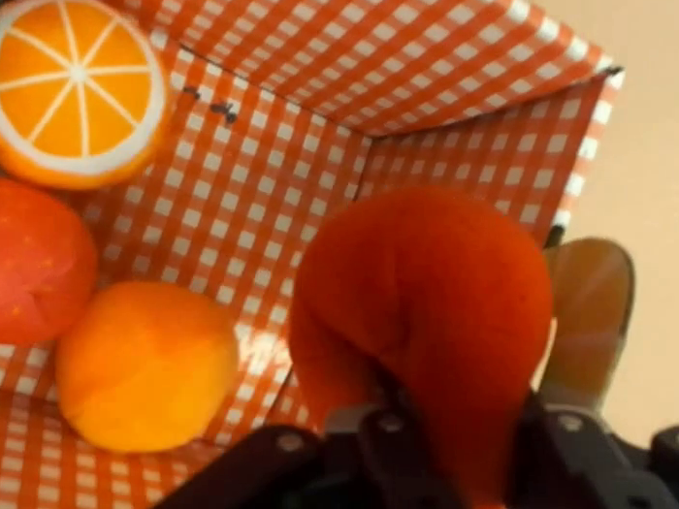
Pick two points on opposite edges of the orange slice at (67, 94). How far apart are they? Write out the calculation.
Actual size ~ 5.7 cm
Edge pixels: (16, 175), (120, 13)
Size in the image = sqrt((120 - 16)**2 + (175 - 13)**2) = 193 px
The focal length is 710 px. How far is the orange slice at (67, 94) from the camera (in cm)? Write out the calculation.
Distance = focal length * actual size / size in the image = 710 * 5.7 / 193 = 21.0 cm
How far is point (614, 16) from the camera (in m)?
0.279
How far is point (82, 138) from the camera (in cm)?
21.1
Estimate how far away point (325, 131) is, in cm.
26.5
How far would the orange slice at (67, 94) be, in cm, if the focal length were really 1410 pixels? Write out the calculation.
Distance = focal length * actual size / size in the image = 1410 * 5.7 / 193 = 41.6 cm
